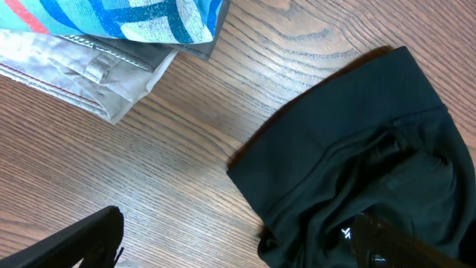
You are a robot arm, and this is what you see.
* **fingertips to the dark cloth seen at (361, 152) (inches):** 6.7
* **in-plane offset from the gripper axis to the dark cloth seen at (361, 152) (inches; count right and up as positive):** (4.4, -1.5)
